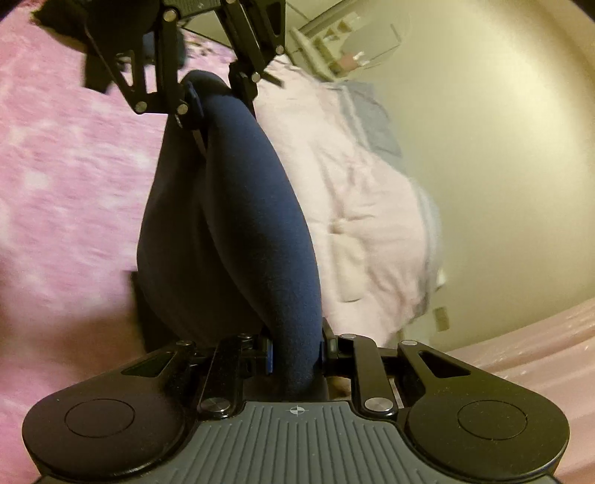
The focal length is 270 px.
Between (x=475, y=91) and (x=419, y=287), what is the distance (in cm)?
128.9

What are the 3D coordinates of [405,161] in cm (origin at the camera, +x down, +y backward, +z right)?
(-64.1, -160.3, 73.1)

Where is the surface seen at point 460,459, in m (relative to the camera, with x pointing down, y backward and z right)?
(0.039, -0.036, 0.033)

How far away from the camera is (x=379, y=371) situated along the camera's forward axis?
2.91 inches

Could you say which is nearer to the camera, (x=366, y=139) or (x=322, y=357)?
(x=322, y=357)

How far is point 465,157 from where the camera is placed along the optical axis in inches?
54.00

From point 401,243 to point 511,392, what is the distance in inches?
44.48

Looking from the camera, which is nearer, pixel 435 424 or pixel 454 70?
pixel 435 424

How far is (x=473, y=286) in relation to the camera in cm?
150.0

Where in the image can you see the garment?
[253,208]

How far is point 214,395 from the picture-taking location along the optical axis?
0.06 meters

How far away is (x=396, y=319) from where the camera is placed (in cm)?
118.3

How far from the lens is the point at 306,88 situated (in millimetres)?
1290

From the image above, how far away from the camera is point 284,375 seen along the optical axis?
0.10 meters

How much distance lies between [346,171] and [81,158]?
98.1 cm

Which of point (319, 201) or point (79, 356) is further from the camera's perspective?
point (319, 201)

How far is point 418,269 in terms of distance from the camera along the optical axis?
1164 millimetres

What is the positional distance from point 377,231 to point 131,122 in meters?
0.97
